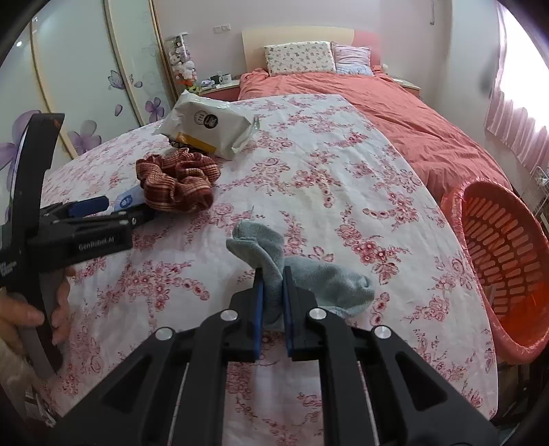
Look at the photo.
For this image, determine the depth of the floral sheet at (326, 178). Not visible? Then just say "not visible".
=> about 0.205 meters
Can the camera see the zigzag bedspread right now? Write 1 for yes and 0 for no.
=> 0
